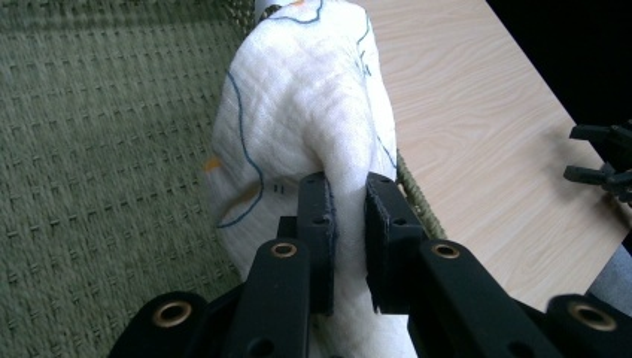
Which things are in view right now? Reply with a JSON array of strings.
["black gripper jaws", "white cloth with blue lines and orange marks", "green woven surface", "light wood-grain surface", "black pronged object at the right edge", "grey-blue fabric in the lower right corner"]
Not the pixel distance, the real one: how far is the spot at pixel [540, 81] from the cloth at pixel [304, 112] in millimeters?
roughly 614 mm
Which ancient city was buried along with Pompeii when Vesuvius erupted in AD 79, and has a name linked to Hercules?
Herculaneum
Who is nearer to the camera, the spot at pixel [447, 46] or the spot at pixel [310, 35]?
the spot at pixel [310, 35]
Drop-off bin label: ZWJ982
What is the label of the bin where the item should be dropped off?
The drop-off bin label is ZWJ982.
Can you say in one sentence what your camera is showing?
My black gripper jaws are closed on a piece of fabric above a green woven surface, with a light wood-grain surface beside it.
